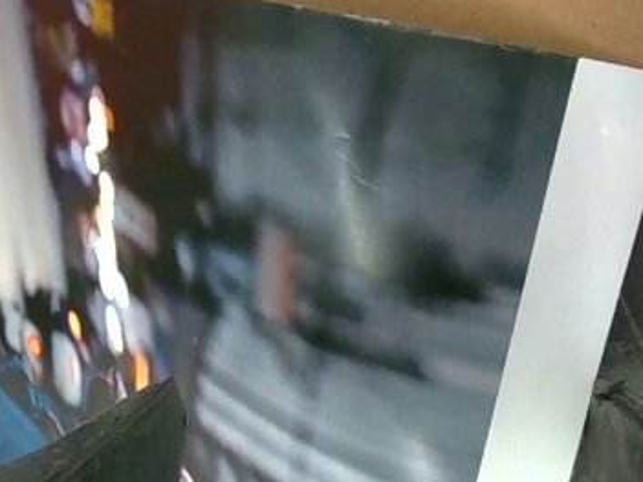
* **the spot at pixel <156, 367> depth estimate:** 230mm
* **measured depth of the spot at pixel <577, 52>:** 147mm
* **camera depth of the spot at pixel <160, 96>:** 209mm
